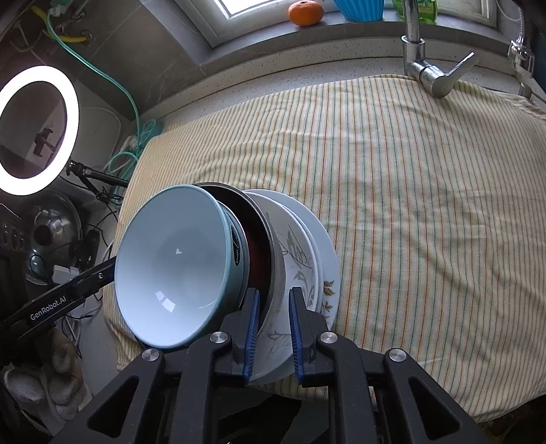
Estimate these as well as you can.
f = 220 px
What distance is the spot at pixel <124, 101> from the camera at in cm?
around 51.8 cm

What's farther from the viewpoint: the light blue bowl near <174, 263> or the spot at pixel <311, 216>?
the spot at pixel <311, 216>

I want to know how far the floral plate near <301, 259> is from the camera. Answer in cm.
around 18.7 cm

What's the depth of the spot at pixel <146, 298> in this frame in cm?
around 13.8 cm

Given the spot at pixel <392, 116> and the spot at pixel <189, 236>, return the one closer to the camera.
the spot at pixel <189, 236>

